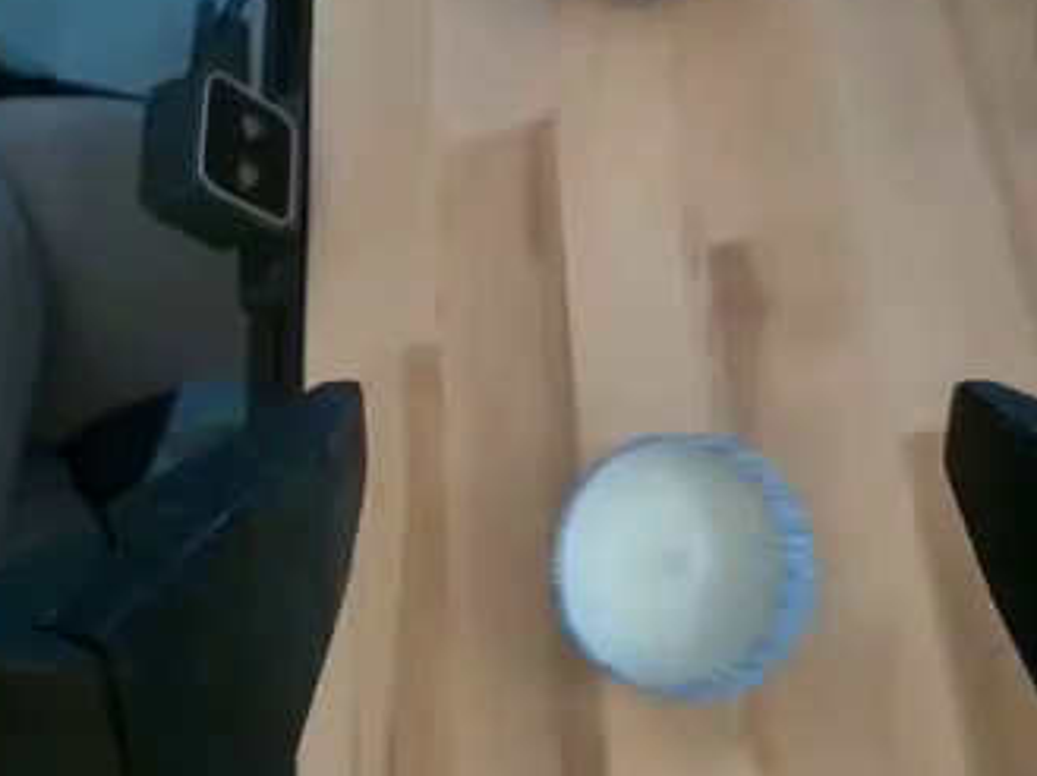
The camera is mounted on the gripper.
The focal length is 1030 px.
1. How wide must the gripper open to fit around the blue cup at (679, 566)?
Measured across, the blue cup at (679, 566) comes to 6.3 centimeters.
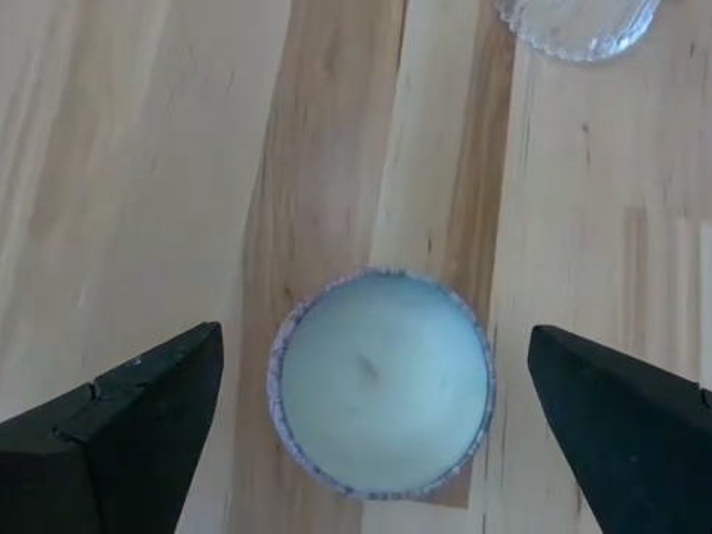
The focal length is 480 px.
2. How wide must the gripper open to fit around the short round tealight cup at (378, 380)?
Measured across, the short round tealight cup at (378, 380) comes to 6.0 centimeters.
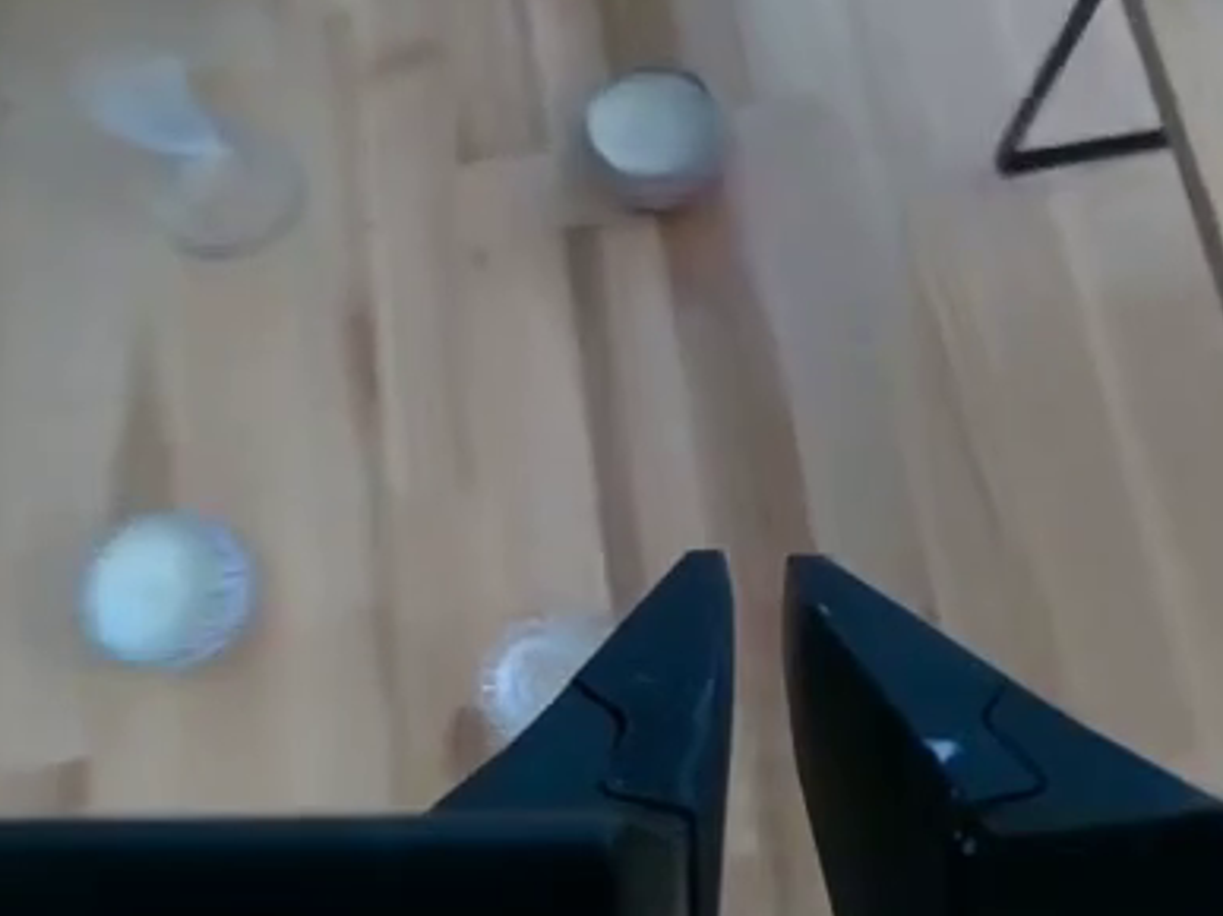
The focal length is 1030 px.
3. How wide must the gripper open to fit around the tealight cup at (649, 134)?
Measured across, the tealight cup at (649, 134) comes to 6.2 centimeters.
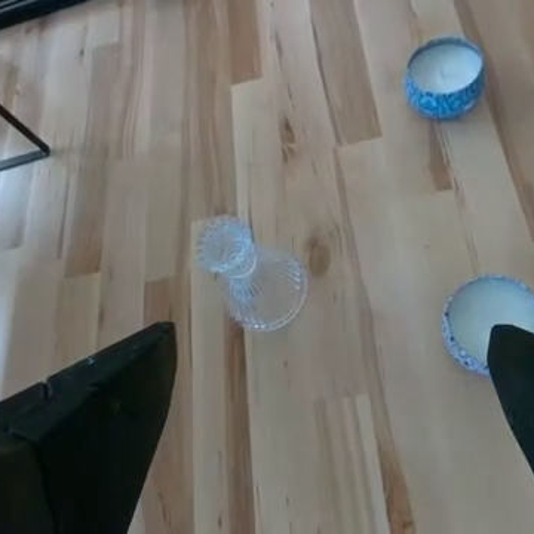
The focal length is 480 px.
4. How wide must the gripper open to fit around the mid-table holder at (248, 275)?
Measured across, the mid-table holder at (248, 275) comes to 5.7 centimeters.
